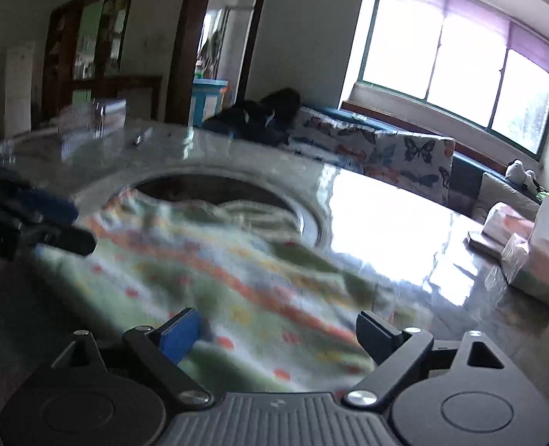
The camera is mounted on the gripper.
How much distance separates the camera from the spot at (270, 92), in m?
2.156 metres.

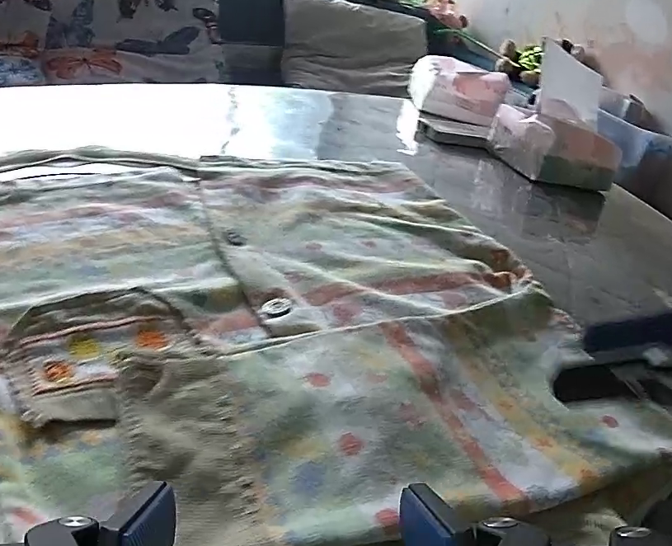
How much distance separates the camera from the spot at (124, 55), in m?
1.755 metres.

